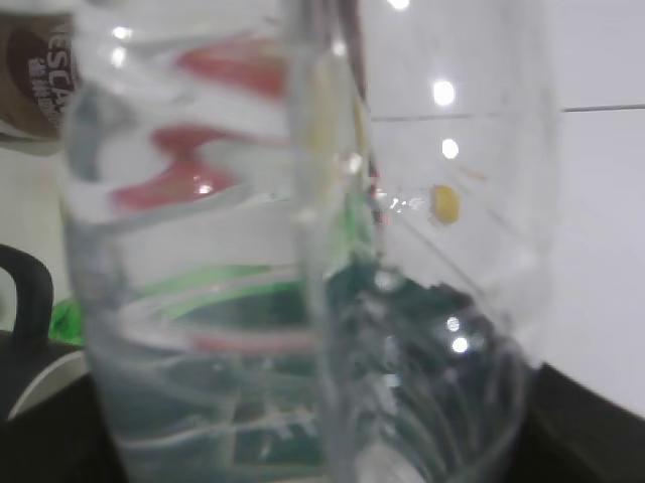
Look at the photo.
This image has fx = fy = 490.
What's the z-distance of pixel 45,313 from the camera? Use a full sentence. Relative to the camera, pixel 45,313 sits at a depth of 16.0 centimetres.
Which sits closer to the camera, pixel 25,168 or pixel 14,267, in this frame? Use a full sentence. Looking at pixel 25,168 and pixel 14,267, what sits nearer the lens is pixel 14,267.
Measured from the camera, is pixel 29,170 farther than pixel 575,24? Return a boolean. false
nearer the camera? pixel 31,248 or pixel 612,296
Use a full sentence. Between pixel 31,248 and pixel 612,296, the lens is nearest to pixel 31,248.
